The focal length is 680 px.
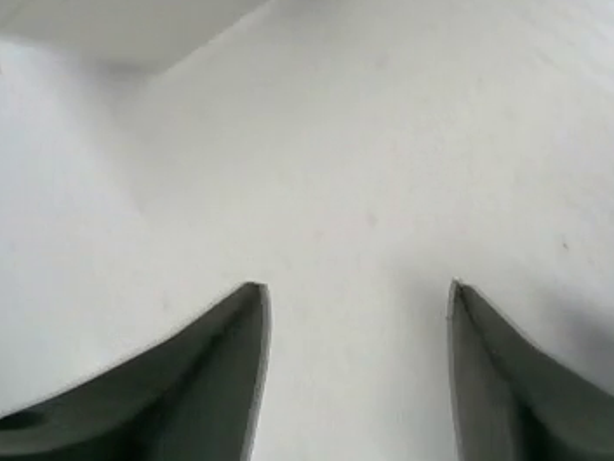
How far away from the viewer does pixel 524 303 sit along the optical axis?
0.206 metres

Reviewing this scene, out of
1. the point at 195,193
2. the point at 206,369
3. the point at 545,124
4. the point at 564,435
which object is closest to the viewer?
the point at 564,435

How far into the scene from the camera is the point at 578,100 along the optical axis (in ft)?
0.634

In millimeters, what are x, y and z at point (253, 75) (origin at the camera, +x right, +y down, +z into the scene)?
(-21, -63, 279)

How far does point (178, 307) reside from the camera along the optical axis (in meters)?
0.313

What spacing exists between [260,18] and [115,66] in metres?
0.098

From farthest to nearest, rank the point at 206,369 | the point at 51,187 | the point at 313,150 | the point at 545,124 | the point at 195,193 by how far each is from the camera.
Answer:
the point at 51,187 > the point at 195,193 > the point at 313,150 > the point at 545,124 > the point at 206,369

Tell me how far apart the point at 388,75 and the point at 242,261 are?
0.100 meters

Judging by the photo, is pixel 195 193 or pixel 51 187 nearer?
pixel 195 193

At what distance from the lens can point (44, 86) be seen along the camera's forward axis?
38.3cm

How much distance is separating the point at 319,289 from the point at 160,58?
12.4 centimetres

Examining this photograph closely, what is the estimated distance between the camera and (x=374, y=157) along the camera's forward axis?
24.1cm

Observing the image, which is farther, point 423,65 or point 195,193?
point 195,193

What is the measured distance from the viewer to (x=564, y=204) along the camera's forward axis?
0.646ft

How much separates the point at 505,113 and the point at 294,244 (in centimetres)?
9.8

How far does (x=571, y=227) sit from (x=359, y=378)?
97mm

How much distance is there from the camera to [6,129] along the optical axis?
40.9 cm

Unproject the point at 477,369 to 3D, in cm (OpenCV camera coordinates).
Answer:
(2.6, 2.1, 10.3)

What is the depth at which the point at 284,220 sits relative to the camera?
270 mm

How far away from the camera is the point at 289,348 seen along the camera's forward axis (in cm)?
27.0

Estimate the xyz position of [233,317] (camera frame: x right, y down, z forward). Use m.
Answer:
(-0.013, 0.015, 0.122)

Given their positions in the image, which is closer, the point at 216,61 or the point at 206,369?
the point at 206,369

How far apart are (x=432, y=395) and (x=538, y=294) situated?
0.053 meters
